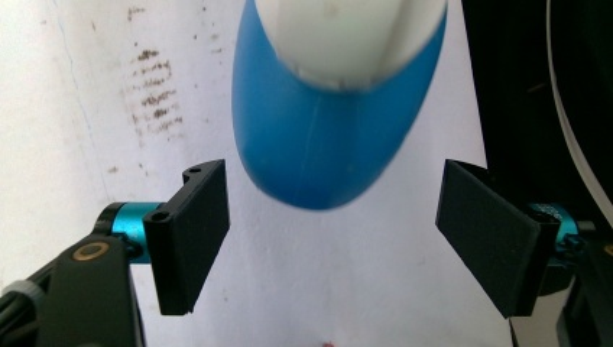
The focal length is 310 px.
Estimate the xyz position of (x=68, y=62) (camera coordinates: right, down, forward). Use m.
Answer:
(-0.186, -0.087, 0.243)

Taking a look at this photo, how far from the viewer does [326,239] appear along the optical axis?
0.246 metres

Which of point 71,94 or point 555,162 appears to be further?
point 555,162

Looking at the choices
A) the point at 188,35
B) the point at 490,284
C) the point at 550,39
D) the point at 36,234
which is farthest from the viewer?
the point at 550,39

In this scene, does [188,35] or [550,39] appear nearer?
[188,35]

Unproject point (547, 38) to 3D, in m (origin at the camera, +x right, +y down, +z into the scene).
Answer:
(0.231, -0.130, 0.299)

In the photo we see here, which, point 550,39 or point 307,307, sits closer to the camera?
point 307,307

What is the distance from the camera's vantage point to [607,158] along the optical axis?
0.993ft

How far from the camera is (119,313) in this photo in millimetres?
51

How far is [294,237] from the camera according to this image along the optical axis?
247 mm

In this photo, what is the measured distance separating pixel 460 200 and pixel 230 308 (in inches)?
8.50

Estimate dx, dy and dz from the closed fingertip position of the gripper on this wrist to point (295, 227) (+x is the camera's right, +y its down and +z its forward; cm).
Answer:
(-1.8, 3.5, 13.2)

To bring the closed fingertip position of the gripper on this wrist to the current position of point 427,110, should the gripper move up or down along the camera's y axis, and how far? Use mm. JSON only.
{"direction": "up", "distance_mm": 55}

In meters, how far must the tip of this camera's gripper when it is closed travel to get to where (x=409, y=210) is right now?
0.147

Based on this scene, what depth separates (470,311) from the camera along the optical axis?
0.246 meters

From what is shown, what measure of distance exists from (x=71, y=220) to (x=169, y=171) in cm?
9.4

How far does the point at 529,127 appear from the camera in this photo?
31.6 centimetres

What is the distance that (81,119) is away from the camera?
9.71 inches

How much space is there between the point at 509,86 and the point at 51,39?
0.411m

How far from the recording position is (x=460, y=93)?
23.2 cm

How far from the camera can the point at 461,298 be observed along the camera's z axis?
24.5 cm

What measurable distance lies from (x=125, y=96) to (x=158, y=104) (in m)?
0.027

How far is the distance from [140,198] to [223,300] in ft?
0.345

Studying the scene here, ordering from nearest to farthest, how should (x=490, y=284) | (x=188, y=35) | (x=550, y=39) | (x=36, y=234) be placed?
(x=490, y=284), (x=188, y=35), (x=36, y=234), (x=550, y=39)

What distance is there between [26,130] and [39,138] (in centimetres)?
1.2

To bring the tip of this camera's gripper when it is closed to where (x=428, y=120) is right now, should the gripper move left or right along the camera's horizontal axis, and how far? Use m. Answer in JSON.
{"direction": "right", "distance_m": 0.082}

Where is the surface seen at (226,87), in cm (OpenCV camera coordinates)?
(-6.1, -6.6, 23.9)
